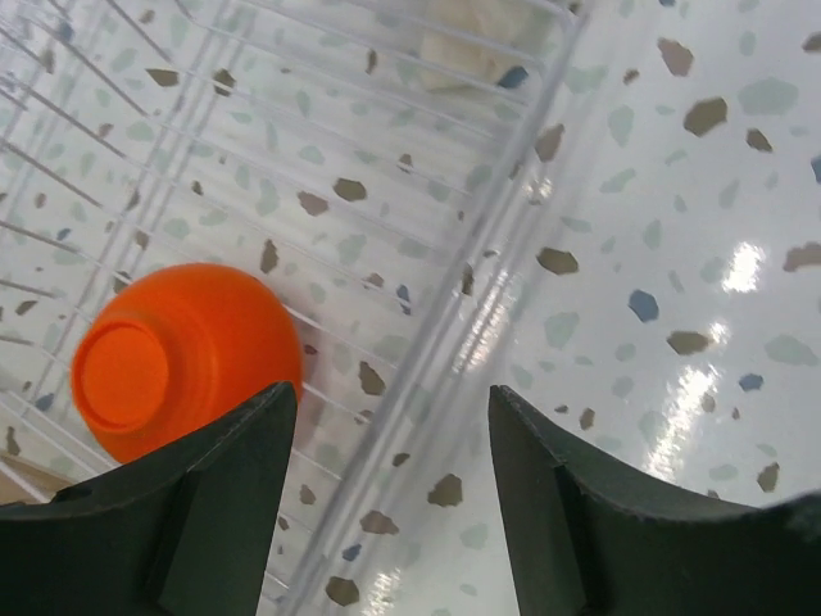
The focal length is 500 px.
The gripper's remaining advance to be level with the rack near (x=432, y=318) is 9.1 centimetres.
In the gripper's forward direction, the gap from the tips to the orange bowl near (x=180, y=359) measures 4.0 centimetres.
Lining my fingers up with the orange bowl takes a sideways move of 8.8 centimetres to the left.
